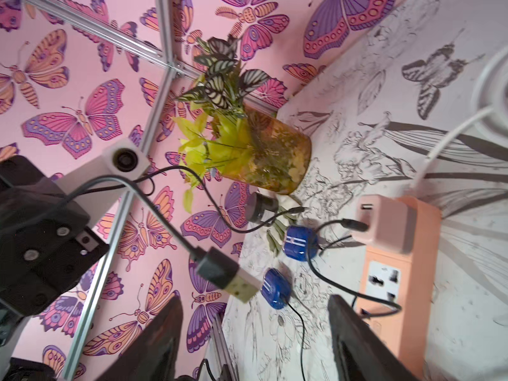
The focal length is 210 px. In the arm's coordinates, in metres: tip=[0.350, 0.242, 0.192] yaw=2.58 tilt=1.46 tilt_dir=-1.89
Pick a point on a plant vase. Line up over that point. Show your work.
Plant vase: at (271, 158)
Spot straight below the gripper: (499, 359)
Offset right in the picture: about -0.124 m
Offset up in the picture: about 0.326 m
Picture right, in the arm's axes = (cos(yaw), sin(yaw)) = (cos(2.58), sin(2.58)) = (-0.846, 0.533)
Picture up, in the arm's axes = (-sin(yaw), cos(yaw)) = (-0.533, -0.846)
Move = offset right * picture right + offset up * picture up = -0.124 * (-0.846, 0.533) + 0.326 * (-0.533, -0.846) = (-0.069, -0.342) m
New position = tip + move = (0.350, 0.242) + (-0.069, -0.342) = (0.281, -0.100) m
Length of the move = sqrt((-0.069)^2 + (-0.342)^2) = 0.349 m
Lined up to begin with (within 0.02 m)? 0.349 >= 0.02, so no
